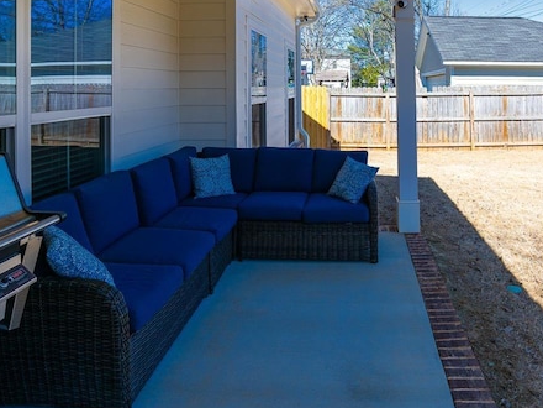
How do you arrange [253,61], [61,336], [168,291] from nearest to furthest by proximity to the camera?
[61,336]
[168,291]
[253,61]

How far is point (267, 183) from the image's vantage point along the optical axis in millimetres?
5670

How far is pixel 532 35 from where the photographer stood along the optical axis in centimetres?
1653

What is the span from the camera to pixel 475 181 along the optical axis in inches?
373

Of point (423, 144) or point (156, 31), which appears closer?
point (156, 31)

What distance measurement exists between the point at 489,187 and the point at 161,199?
19.7 ft

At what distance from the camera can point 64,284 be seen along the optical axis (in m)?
2.54

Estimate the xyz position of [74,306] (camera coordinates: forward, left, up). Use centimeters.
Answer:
(255, 85, -44)

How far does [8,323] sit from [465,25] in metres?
17.7

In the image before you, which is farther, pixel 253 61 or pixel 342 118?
pixel 342 118

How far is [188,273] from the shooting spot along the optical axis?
349 centimetres

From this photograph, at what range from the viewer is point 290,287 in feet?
14.5

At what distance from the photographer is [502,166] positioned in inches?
439

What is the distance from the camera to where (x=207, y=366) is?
3122mm

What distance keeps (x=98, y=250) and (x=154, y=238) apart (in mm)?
424

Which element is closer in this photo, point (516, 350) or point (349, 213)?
point (516, 350)

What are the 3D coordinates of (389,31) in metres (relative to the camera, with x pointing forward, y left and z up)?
(24.65, -5.04, 7.36)

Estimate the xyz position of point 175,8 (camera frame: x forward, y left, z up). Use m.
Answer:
(5.94, 0.98, 2.01)

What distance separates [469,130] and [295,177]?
30.6 feet

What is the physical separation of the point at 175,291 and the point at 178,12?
3701 millimetres

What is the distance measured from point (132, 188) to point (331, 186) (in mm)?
1990

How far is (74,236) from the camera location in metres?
3.25

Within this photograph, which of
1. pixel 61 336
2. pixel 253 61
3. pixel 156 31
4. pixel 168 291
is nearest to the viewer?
pixel 61 336
